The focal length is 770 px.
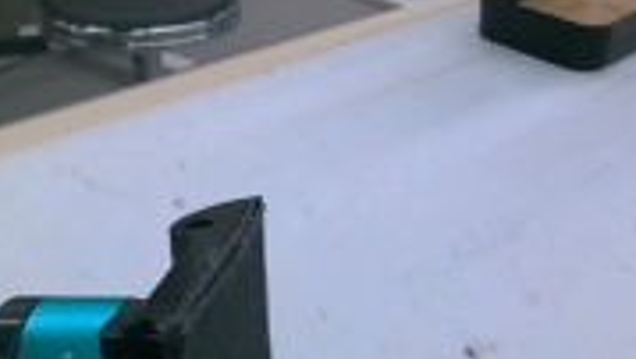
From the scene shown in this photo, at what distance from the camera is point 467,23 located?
546 millimetres

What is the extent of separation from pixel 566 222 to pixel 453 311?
8.3 cm

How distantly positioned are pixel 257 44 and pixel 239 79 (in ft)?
5.865

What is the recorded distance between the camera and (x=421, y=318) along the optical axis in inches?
11.31

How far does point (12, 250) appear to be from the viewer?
0.331 metres

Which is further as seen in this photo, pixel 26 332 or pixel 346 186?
pixel 346 186

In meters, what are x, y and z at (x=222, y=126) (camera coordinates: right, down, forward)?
(-0.050, -0.028, 0.421)

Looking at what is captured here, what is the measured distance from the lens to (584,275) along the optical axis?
0.304m

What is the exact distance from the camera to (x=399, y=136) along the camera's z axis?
40.7 cm

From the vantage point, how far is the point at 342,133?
41.3 centimetres

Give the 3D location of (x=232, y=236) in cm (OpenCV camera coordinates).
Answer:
(-1.0, 0.7, 9.4)

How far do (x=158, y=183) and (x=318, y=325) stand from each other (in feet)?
0.414

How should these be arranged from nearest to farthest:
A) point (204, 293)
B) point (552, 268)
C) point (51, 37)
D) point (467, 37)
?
1. point (204, 293)
2. point (552, 268)
3. point (467, 37)
4. point (51, 37)

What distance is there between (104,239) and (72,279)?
1.04 inches

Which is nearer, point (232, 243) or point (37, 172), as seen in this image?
point (232, 243)

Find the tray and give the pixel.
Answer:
[605, 8]

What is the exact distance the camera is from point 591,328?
0.277 metres

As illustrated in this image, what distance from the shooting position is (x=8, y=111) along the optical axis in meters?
1.851
